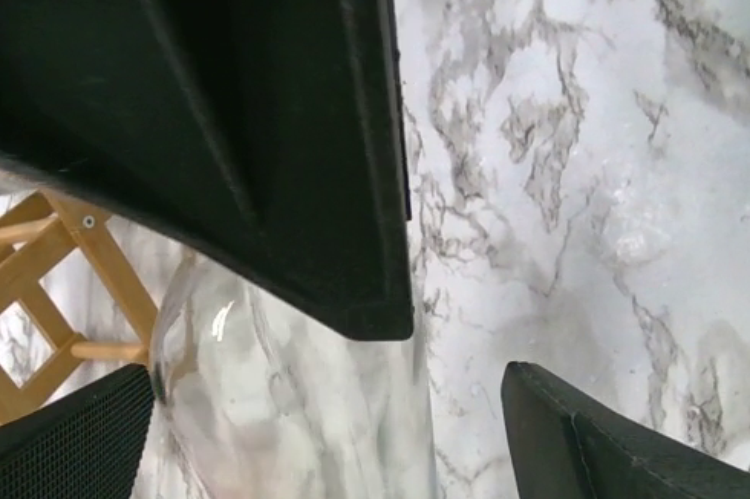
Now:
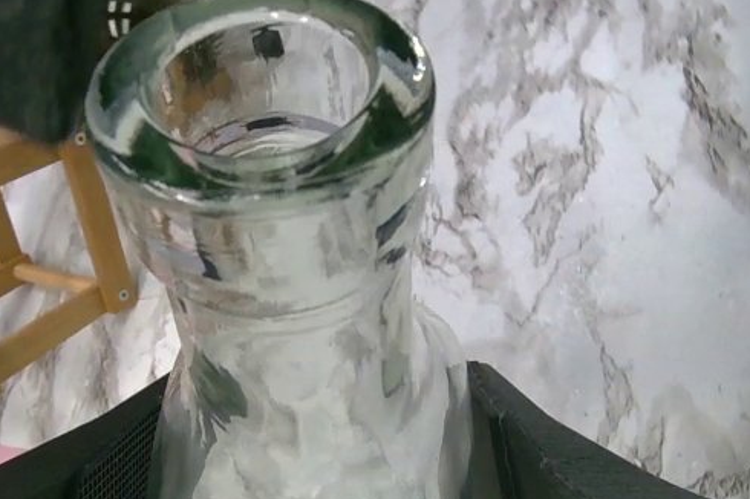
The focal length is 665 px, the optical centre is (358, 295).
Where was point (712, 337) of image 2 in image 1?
[744, 263]
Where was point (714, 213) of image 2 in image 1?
[716, 133]
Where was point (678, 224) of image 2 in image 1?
[682, 153]
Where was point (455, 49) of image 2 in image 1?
[417, 29]
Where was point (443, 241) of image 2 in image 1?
[452, 228]
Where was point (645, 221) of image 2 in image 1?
[647, 158]
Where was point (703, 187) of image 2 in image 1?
[699, 108]
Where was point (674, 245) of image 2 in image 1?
[683, 177]
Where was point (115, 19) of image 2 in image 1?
hidden
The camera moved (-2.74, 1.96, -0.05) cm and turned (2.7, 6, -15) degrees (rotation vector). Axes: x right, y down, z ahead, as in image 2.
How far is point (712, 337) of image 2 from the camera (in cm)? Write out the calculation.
In image 1: (744, 263)
Lens distortion: small
With the camera's turn undone = (744, 263) rotated by (-2.7, -6, 15) degrees = (649, 382)
Shift in x = 649 - 712 = -63 px
Pixels from centre = 649 - 358 = 291 px
Depth = (focal length * move right - pixels from centre * move ahead) / shift = (665 * (-2.74) - 291 * (-0.05)) / (-63) = (-1822.1 - (-14.55)) / (-63) = -1807.55 / (-63) = 28.7 cm
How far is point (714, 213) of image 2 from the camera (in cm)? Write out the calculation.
In image 1: (716, 133)
Lens distortion: small
With the camera's turn undone = (716, 133) rotated by (-2.7, -6, 15) degrees = (653, 256)
Shift in x = 653 - 714 = -61 px
Pixels from centre = 653 - 358 = 295 px
Depth = (focal length * move right - pixels from centre * move ahead) / shift = (665 * (-2.74) - 295 * (-0.05)) / (-61) = (-1822.1 - (-14.75)) / (-61) = -1807.35 / (-61) = 29.6 cm
